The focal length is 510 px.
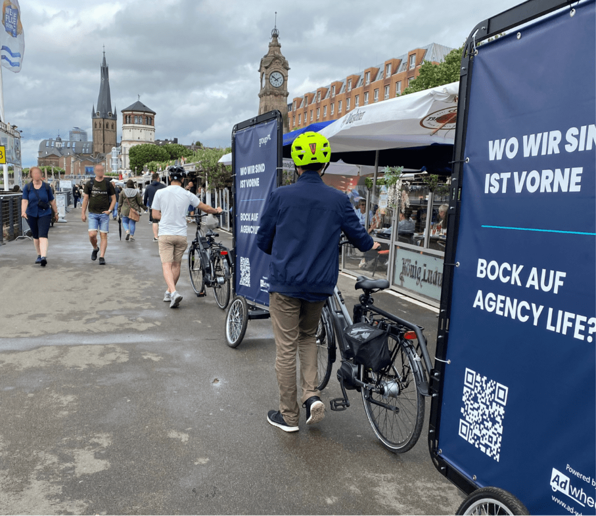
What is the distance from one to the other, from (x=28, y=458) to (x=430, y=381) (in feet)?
8.11

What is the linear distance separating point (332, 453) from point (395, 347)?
0.82 meters

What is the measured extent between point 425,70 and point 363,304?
96.1 feet

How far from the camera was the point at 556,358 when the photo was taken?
6.08 ft

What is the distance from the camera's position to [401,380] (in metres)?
3.23

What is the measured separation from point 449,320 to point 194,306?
5339mm

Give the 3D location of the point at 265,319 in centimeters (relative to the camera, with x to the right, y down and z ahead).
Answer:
(-43, 83, 681)

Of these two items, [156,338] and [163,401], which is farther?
[156,338]

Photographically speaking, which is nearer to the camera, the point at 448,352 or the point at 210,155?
the point at 448,352

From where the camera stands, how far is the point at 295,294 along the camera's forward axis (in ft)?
10.9

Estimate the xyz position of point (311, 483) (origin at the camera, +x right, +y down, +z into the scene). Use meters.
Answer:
(0.08, 1.30, 2.92)

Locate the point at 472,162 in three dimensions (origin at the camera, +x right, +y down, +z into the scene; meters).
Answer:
(0.78, -0.43, 2.27)

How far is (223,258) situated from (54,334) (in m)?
2.21

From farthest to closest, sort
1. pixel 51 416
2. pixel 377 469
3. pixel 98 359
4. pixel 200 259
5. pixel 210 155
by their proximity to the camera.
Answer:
pixel 210 155
pixel 200 259
pixel 98 359
pixel 51 416
pixel 377 469

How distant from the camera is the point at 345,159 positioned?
457 inches

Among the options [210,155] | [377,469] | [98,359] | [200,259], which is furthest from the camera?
[210,155]

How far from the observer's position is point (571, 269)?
178 cm

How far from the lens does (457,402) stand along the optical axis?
239 centimetres

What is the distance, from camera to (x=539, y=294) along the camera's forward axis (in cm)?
193

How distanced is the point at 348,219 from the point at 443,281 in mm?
1043

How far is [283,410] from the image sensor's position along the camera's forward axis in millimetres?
3578

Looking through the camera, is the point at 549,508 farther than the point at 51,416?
No

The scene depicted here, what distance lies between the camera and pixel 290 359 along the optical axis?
138 inches
